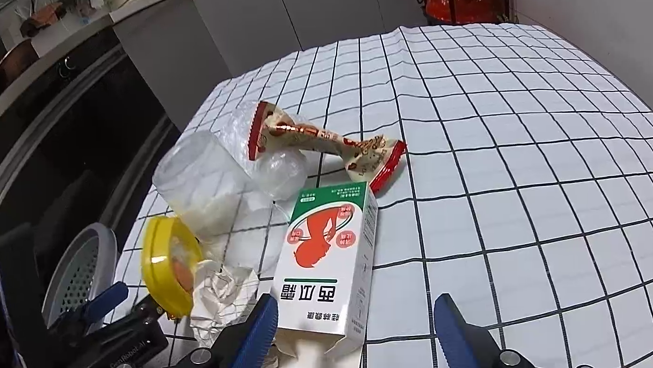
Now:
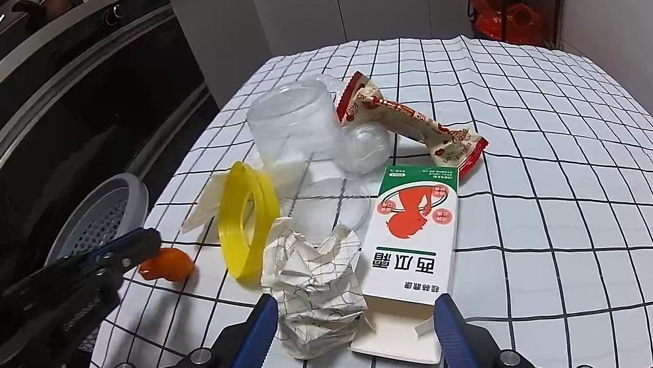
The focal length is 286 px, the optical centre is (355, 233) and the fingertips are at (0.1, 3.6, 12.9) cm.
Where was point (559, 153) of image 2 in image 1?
[499, 138]
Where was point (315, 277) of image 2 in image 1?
[217, 320]
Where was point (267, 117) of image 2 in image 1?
[167, 177]
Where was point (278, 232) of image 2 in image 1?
[203, 274]
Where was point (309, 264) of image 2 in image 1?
[219, 305]
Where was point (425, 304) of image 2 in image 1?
[326, 333]
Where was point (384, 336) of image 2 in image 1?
[304, 362]
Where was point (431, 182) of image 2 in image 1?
[338, 202]
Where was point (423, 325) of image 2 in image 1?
[332, 352]
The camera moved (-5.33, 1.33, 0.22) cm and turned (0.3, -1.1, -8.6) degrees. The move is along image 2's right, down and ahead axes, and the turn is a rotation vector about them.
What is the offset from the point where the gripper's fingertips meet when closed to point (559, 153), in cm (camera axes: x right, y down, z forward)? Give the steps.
Same point in image 1: (499, 138)
Lens distortion: too large to triangulate
Depth by eye ~ 21.1 cm
Right of the camera ~ 19.2 cm
Down from the camera ~ -7.5 cm
From the fingertips = (right, down, depth) - fingertips = (19.2, -7.5, 21.1) - (0.1, 3.6, 12.9) = (19.1, -11.1, 8.2) cm
Would the fingertips close on that exact spot? no
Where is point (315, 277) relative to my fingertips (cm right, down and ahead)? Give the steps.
Same point in image 1: (217, 320)
Lens distortion: too large to triangulate
Depth by eye ~ 13.1 cm
Right of the camera = (x - centre x) * depth / focal length = (315 - 355) * 13.1 / 286 = -1.8 cm
Down from the camera = (y - centre y) * depth / focal length = (277 - 233) * 13.1 / 286 = 2.0 cm
From the fingertips = (right, down, depth) - fingertips = (-1.8, 2.0, 13.1) - (0.1, 3.6, 12.9) = (-1.9, -1.6, 0.2) cm
Would the fingertips close on that exact spot? maybe
